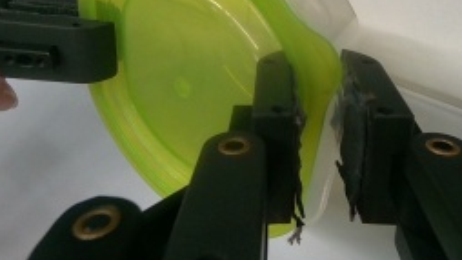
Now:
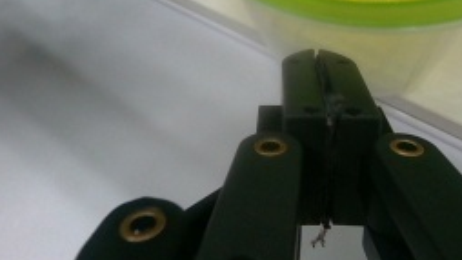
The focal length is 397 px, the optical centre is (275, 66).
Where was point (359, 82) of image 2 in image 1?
on the gripper
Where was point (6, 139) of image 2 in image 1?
hidden
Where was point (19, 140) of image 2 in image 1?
hidden
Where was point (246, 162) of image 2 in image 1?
on the gripper
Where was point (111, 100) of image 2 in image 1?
hidden
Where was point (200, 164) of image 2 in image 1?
hidden
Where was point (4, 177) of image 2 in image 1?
hidden
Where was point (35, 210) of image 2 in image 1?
hidden
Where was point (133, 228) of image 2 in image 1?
on the gripper
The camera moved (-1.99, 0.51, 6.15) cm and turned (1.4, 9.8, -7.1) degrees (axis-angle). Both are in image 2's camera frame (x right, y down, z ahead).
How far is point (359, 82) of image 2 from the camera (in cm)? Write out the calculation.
In image 1: it moves with the camera, so can't triangulate
Depth by eye ~ 9.3 cm
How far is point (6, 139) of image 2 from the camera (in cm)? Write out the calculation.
In image 1: hidden, so can't triangulate
Depth by eye ~ 17.2 cm
